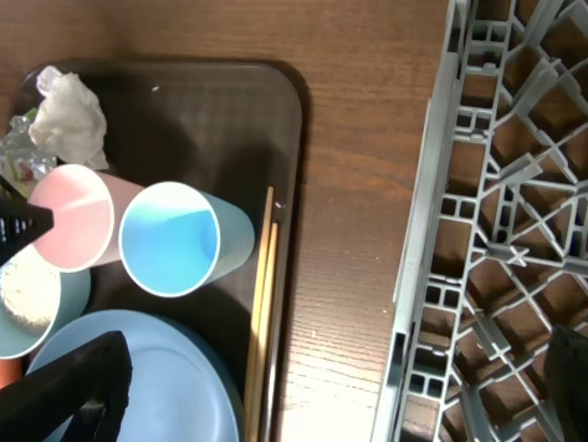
Q1. What is the distance that the fingertips are from the pink cup @ [86, 194]? A rough figure will do.
A1. 28 cm from the fingertips.

Q2. How far are the pincers' tips from the blue plate @ [185, 409]? A rough figure will do.
A2. My estimate: 32 cm.

